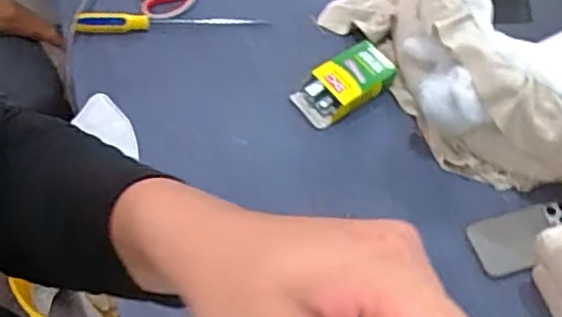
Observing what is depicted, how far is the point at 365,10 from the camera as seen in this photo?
110.5cm

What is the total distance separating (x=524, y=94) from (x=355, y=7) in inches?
14.25

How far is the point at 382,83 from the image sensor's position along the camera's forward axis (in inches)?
39.39

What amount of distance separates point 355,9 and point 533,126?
1.256ft

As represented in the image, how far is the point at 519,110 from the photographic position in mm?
844

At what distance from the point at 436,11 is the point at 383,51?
12.4cm

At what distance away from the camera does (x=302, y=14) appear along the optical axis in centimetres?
109.8

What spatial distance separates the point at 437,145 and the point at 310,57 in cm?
23.9

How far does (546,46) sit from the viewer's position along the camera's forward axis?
0.876 metres

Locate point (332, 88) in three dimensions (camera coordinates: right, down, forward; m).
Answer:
(0.076, -0.105, 0.978)

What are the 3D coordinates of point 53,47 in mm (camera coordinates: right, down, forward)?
(-448, -219, 1290)

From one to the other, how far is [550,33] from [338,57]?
0.987 ft

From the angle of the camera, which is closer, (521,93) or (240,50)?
(521,93)

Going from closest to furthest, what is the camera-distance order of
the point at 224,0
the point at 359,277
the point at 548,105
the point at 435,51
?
the point at 359,277 → the point at 548,105 → the point at 435,51 → the point at 224,0

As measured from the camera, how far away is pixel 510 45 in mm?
881

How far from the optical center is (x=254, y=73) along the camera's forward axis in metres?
1.027

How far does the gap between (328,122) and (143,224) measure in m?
0.698

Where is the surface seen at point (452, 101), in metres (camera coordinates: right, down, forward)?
(0.230, -0.076, 0.879)

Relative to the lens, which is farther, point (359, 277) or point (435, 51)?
point (435, 51)

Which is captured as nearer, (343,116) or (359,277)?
(359,277)

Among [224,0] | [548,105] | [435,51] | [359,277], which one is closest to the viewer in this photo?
[359,277]

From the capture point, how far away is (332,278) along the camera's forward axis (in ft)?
0.768

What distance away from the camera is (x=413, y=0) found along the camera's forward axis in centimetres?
108.0
